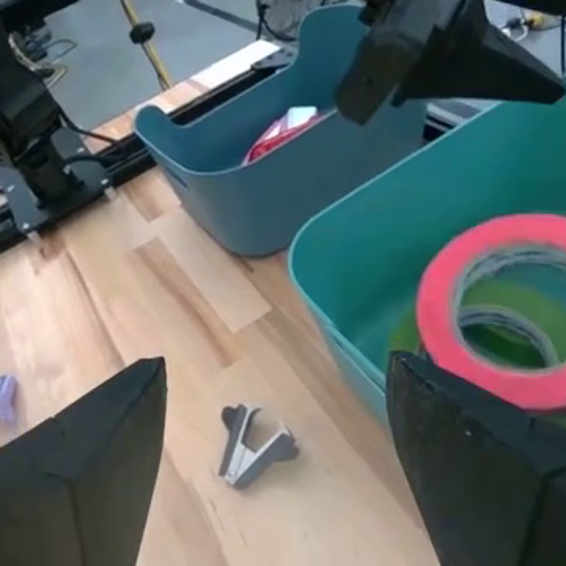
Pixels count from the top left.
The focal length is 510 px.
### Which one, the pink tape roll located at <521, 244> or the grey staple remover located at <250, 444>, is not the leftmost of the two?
the pink tape roll

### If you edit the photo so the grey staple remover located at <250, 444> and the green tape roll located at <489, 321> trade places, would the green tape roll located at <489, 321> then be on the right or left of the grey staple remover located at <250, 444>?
left

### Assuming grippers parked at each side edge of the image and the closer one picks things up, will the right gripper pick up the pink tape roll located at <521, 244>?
yes

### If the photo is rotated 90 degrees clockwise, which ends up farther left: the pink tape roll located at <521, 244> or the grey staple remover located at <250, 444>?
the grey staple remover

